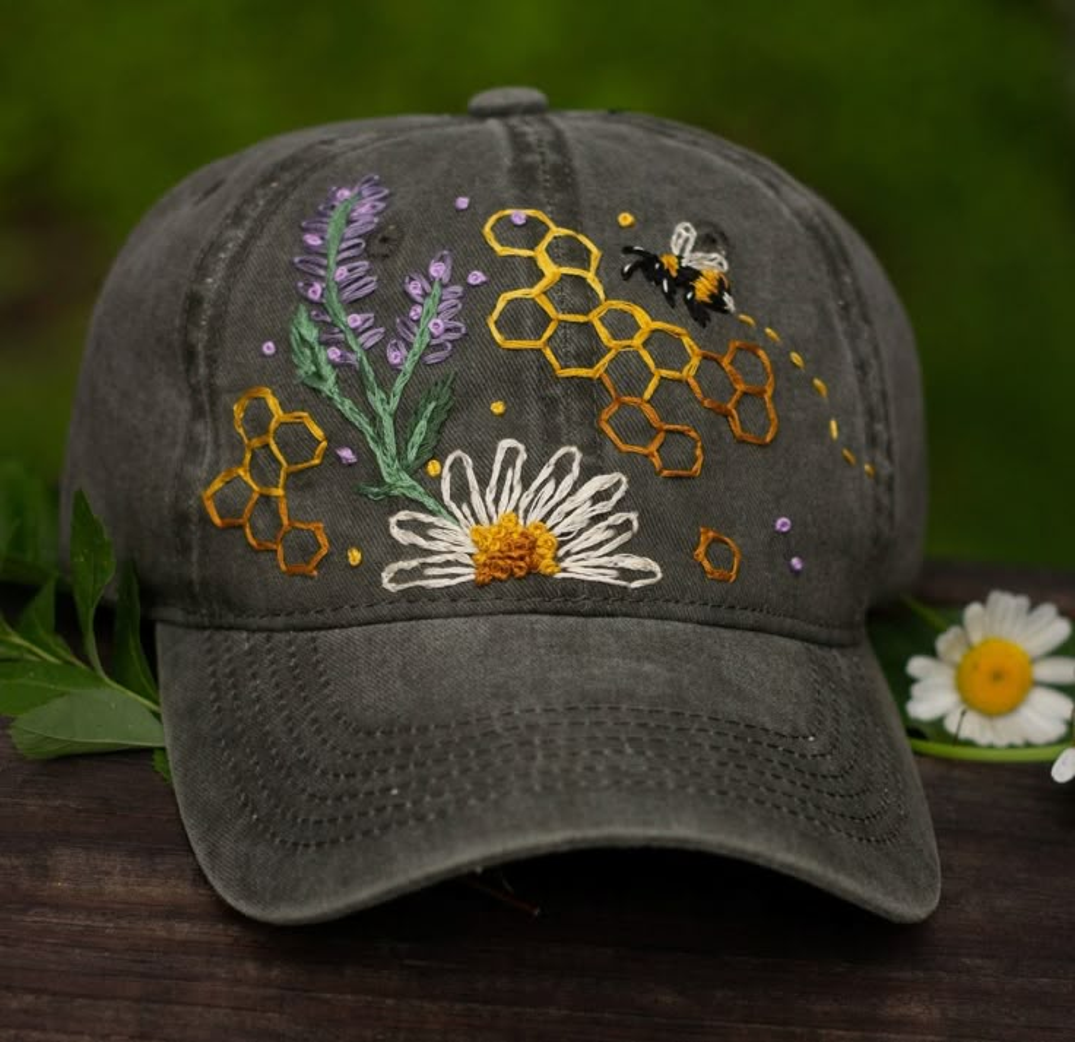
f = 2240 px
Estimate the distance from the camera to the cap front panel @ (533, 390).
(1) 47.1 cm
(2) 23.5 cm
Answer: 1
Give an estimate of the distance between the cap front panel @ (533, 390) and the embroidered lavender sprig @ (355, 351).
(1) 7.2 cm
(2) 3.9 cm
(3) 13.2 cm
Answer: 2
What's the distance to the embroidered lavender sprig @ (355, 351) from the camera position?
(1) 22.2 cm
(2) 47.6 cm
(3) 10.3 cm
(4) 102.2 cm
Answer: 2
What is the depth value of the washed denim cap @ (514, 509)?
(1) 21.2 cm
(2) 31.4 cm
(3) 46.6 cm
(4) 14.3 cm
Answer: 3
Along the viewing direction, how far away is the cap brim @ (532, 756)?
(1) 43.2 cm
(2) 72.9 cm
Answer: 1
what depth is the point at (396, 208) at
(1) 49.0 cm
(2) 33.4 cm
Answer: 1
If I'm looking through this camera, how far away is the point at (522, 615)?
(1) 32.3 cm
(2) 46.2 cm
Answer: 2
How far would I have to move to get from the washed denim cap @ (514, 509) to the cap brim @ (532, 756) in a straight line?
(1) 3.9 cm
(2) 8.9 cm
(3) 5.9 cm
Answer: 3
